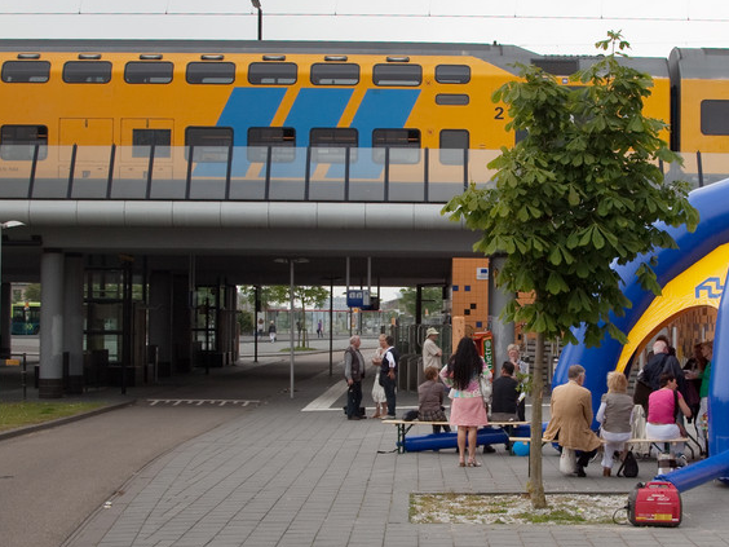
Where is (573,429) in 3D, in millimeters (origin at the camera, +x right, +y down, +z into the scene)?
(2493, 1867, 11988)

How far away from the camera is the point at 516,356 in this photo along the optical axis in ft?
63.6

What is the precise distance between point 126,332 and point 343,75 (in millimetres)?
10909

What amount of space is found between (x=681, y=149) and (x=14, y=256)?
22.7 metres

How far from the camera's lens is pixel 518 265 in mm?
9887

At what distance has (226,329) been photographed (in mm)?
46741

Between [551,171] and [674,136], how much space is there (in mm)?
14617

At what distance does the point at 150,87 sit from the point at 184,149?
1.80m

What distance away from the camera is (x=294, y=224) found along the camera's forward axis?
75.6 ft

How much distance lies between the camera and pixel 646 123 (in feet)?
32.5

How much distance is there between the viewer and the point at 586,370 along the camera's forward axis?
15.1 meters

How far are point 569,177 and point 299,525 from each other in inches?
165

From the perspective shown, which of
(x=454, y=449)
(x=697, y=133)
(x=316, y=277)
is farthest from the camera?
(x=316, y=277)

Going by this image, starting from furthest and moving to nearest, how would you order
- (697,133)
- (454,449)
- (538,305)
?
(697,133), (454,449), (538,305)

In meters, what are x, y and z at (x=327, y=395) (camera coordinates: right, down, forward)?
(-1.04, 3.48, 29.00)

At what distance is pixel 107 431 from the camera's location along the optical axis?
62.4 ft

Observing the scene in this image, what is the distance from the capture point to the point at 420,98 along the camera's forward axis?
2362 cm

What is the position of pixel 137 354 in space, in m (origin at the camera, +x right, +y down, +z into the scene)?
(-6.98, 2.52, 31.59)

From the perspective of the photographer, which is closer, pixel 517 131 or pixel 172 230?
pixel 517 131

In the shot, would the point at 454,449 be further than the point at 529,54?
No

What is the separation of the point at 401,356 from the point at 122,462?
58.4ft

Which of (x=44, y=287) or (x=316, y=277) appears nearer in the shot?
(x=44, y=287)

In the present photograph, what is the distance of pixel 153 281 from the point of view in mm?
34516
